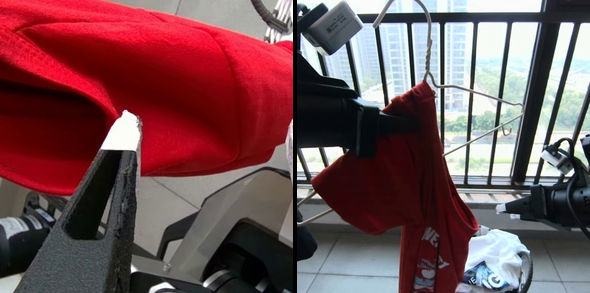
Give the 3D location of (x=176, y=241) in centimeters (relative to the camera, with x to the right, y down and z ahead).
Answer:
(6.4, 19.4, 76.7)

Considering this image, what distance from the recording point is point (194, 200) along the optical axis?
1.021 meters

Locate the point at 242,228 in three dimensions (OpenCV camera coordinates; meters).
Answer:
(0.165, 0.140, 0.625)

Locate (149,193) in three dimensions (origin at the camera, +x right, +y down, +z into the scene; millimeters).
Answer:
(13, 144, 1150)

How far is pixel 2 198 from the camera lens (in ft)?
5.509

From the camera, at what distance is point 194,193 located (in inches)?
40.28

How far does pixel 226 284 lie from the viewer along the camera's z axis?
511mm

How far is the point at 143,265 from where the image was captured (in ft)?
1.596

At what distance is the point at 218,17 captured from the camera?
979 millimetres

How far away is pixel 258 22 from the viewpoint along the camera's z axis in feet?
2.925

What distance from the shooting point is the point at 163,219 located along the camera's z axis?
1097 mm

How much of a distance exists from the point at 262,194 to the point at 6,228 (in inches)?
15.53

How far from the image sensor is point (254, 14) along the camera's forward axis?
2.958 ft

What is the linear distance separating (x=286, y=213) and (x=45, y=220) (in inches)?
14.84
